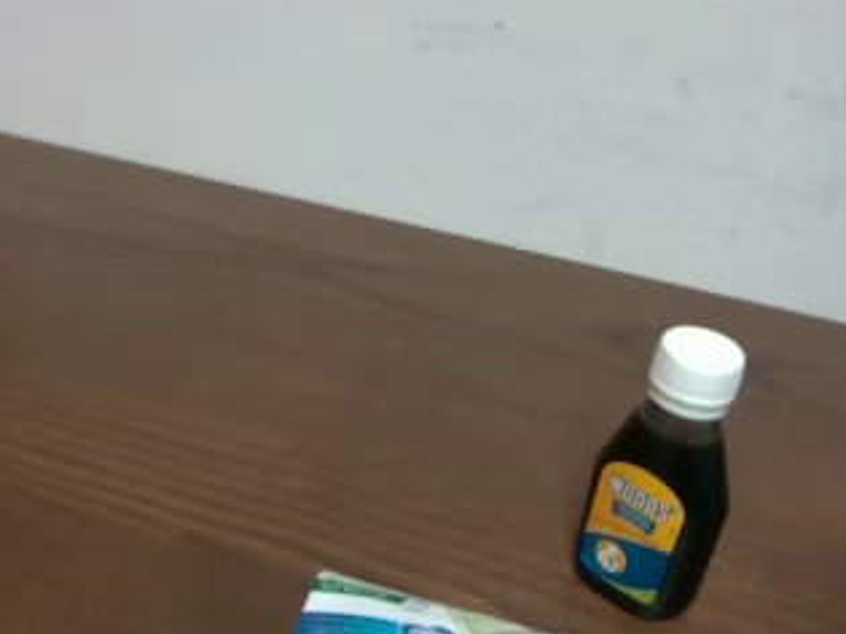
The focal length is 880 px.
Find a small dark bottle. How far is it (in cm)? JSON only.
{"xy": [656, 511], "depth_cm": 31.5}
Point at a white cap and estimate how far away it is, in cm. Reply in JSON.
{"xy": [691, 377], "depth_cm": 29.0}
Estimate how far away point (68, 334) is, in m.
0.449
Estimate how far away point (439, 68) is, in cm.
57.6
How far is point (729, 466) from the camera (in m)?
0.441
